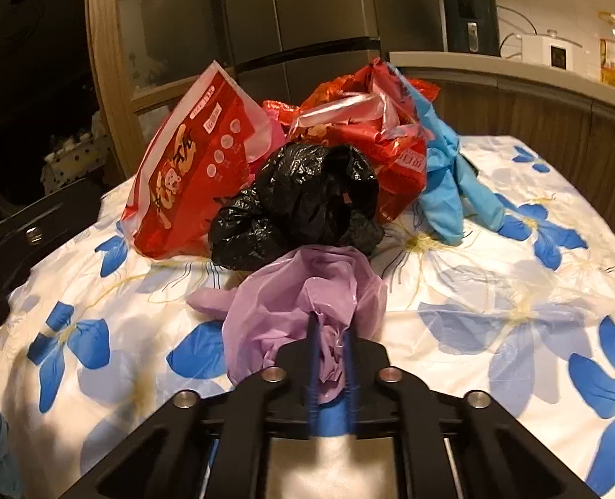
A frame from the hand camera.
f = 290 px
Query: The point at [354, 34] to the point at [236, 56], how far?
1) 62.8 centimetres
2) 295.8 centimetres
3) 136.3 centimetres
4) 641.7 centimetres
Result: 1
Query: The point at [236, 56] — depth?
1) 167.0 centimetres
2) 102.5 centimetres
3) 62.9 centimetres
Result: 2
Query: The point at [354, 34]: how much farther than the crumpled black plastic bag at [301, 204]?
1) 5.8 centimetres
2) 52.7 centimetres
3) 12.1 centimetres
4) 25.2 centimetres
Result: 2
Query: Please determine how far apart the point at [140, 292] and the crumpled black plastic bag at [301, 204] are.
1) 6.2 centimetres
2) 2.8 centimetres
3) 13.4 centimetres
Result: 3
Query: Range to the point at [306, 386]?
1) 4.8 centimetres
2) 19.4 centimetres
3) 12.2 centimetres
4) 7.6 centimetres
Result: 4
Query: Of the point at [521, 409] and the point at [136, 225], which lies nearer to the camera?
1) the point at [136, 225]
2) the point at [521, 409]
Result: 2
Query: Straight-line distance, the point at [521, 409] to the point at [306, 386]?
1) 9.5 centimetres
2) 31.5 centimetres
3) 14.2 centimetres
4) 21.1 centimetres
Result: 1
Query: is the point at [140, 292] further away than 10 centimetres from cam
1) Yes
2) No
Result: 1
